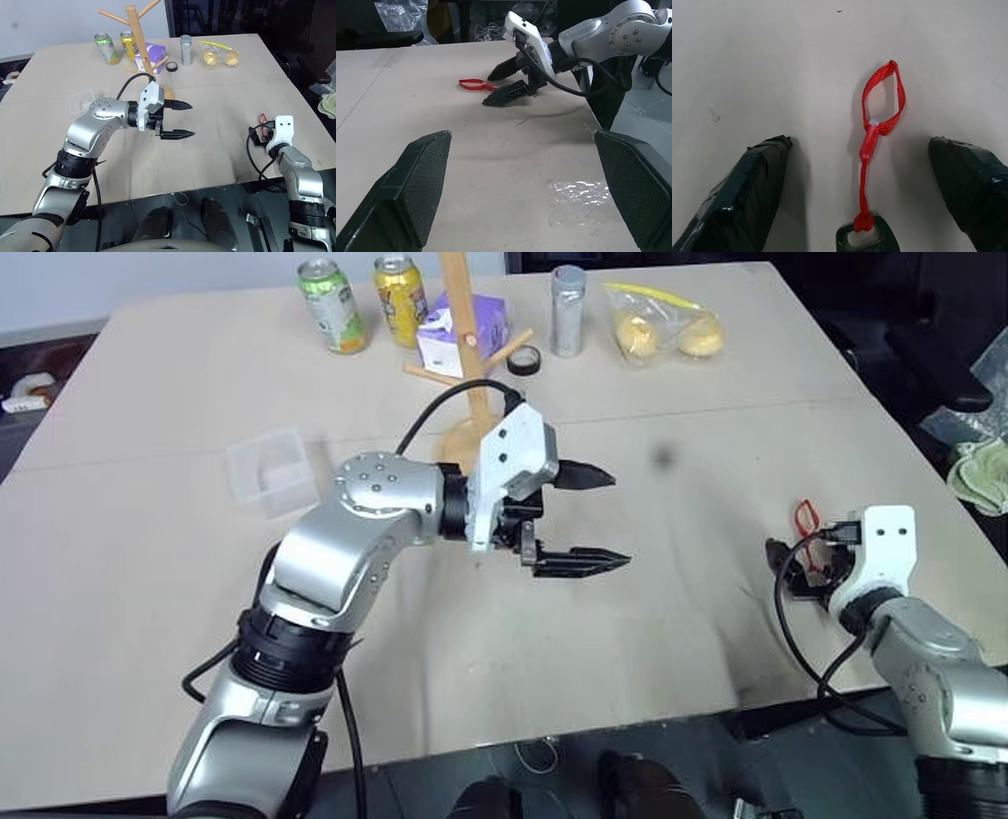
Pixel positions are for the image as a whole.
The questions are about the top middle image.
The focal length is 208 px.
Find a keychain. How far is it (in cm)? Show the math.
Pixel: (473, 84)
Endpoints: (459, 84), (491, 84)
Size in pixels = 491 - 459 = 32 px
True size ≈ 6.0 cm
Depth = focal length × true size / size in pixels = 208 × 6.0 / 32 = 39.0 cm
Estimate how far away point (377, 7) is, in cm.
102.6
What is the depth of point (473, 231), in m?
0.191
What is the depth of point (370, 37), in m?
0.808
